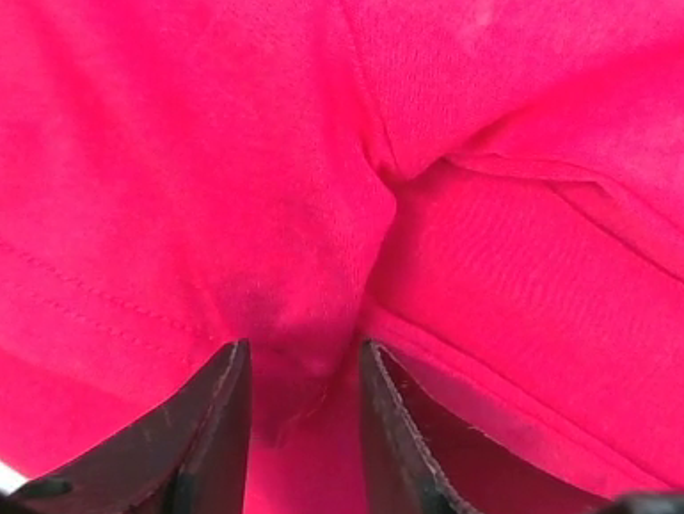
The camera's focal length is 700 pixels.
[INFO] the spot at pixel 297,246 depth value: 0.146 m
[INFO] the spot at pixel 215,285 depth value: 0.151 m
[INFO] the spot at pixel 395,185 depth value: 0.152 m
[INFO] the spot at pixel 544,344 depth value: 0.152 m
[INFO] the spot at pixel 397,447 depth value: 0.095 m
[INFO] the spot at pixel 596,224 depth value: 0.147 m
[INFO] the spot at pixel 212,415 z-depth: 0.102 m
[INFO] the spot at pixel 215,285 to the spot at pixel 297,246 straight line: 0.021 m
